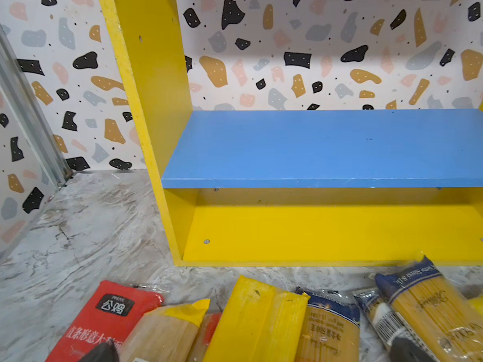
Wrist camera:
After a horizontal flip of this photo, the gripper would be on which side of the red pack near 109,318: right or left?
left
Suppose a fan blew on the red pack near 109,318 from the side that faces the centre of the picture. Which way would it get pushed, right or left?
left
